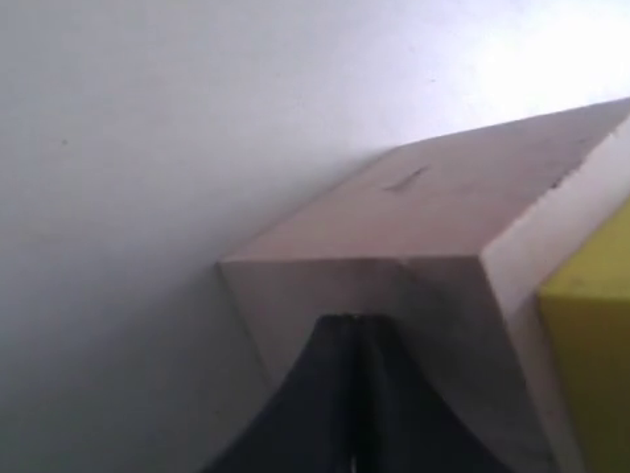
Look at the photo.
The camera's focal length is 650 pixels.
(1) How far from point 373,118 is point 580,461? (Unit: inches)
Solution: approximately 4.8 in
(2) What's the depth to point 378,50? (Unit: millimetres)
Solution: approximately 204 mm
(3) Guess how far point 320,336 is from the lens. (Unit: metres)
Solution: approximately 0.106 m
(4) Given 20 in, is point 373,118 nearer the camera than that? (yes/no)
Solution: yes
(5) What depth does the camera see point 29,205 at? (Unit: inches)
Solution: approximately 5.4 in
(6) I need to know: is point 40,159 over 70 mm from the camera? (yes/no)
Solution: yes
